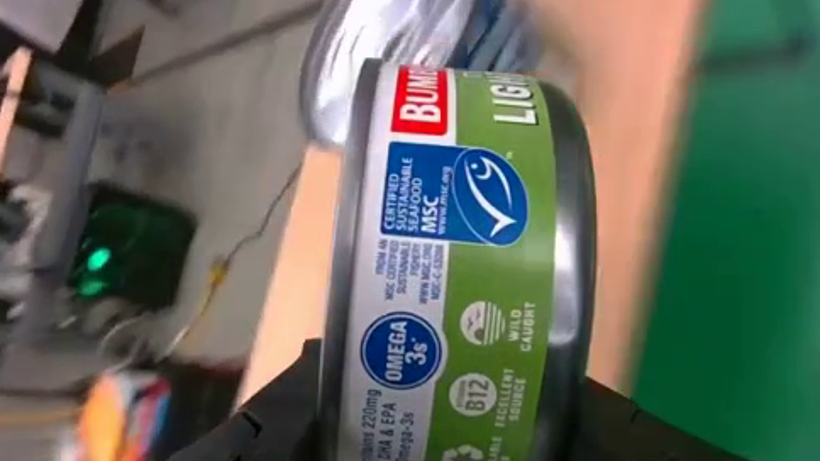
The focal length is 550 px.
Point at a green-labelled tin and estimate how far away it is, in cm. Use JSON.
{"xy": [458, 319], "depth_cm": 6.9}
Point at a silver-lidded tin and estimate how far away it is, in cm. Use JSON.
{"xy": [429, 14], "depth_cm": 17.3}
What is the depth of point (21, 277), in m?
2.633
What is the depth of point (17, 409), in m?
2.686
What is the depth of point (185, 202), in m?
2.764
